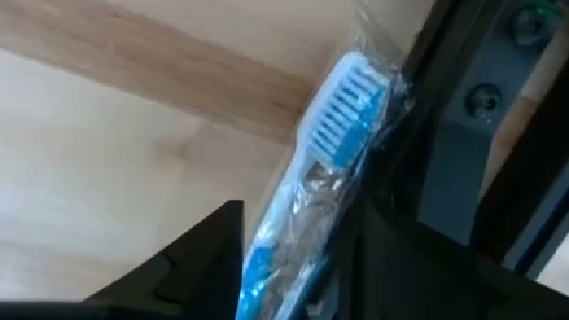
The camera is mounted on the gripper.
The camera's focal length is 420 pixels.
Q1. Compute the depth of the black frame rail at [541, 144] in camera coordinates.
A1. 0.137 m

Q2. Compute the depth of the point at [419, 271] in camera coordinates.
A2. 0.078 m

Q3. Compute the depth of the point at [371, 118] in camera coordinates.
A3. 0.114 m

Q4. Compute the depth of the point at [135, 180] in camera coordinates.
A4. 0.120 m

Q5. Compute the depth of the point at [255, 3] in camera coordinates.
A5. 0.109 m

